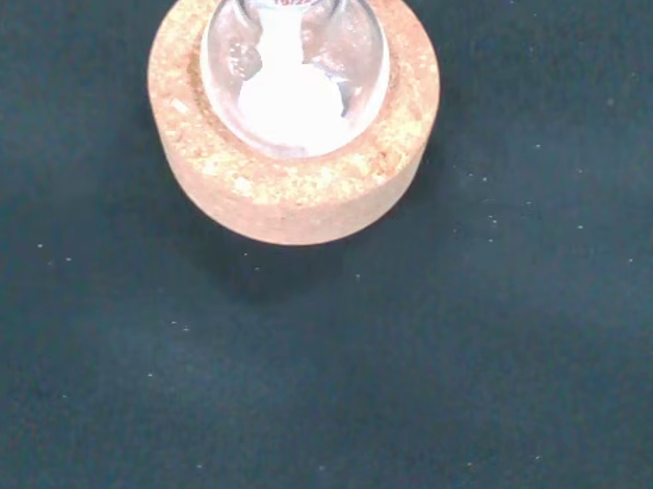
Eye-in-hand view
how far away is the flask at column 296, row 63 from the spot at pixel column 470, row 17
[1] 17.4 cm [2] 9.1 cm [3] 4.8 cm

2

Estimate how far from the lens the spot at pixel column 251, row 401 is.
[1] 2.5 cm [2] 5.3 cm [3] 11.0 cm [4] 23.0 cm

4

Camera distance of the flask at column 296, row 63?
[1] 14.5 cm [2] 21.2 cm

2

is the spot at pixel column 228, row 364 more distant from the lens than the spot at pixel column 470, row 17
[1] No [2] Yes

1

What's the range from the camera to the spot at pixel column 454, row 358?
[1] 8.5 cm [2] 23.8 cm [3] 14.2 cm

2

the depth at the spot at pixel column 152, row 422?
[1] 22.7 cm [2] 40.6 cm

1

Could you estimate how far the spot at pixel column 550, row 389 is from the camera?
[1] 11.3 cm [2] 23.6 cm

2

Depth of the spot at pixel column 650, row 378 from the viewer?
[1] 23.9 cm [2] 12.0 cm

1

